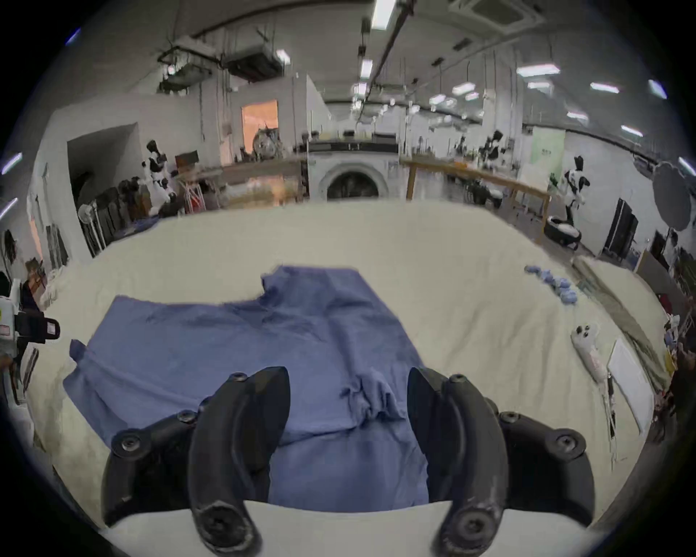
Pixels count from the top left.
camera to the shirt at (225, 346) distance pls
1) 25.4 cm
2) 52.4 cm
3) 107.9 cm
1
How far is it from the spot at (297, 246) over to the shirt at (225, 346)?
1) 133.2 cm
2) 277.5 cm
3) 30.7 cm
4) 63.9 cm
3
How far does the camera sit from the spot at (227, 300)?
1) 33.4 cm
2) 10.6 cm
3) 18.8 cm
1
